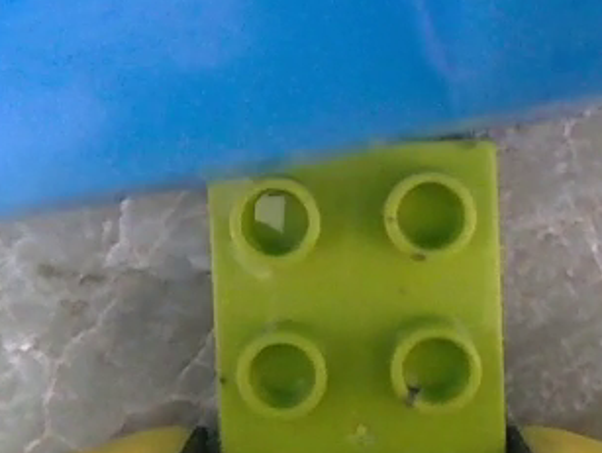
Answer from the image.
Please report the distance between the lens and the point at column 277, row 373. Roughly is fine.
Answer: 8 centimetres.
How much distance separates the camera from the point at column 289, row 448? Roughly is fine.
Answer: 8 centimetres.
please estimate depth for the point at column 91, row 387
Roughly is fine.
Answer: 10 centimetres.
Estimate the real-world distance between the point at column 289, row 448 and the point at column 544, row 406. Roughly is fine.
Answer: 3 centimetres.
